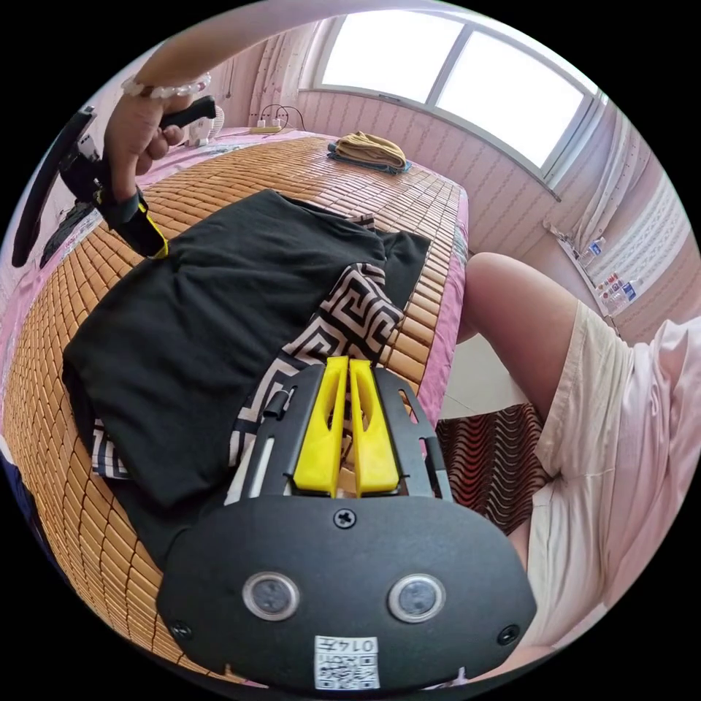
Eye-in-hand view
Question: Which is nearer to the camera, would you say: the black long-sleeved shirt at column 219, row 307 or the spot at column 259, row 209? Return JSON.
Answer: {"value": "black long-sleeved shirt at column 219, row 307"}

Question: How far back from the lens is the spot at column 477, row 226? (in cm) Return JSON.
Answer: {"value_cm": 135.7}

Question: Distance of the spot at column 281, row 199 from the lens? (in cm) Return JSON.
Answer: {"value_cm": 29.0}

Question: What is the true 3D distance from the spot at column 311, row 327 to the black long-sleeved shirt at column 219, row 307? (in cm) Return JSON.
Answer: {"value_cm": 10.5}

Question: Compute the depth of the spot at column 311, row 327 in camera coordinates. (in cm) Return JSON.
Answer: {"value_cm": 19.9}

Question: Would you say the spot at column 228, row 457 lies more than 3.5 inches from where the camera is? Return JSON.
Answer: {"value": true}

